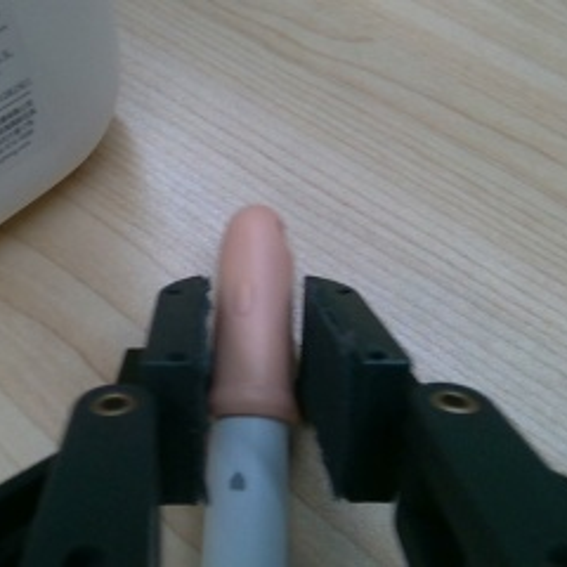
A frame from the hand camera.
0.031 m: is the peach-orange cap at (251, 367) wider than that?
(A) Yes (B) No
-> B
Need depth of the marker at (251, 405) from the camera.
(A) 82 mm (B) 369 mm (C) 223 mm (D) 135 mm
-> A
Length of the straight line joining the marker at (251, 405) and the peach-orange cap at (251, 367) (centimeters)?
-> 0.6 cm
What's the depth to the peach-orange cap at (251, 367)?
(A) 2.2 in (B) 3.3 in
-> B
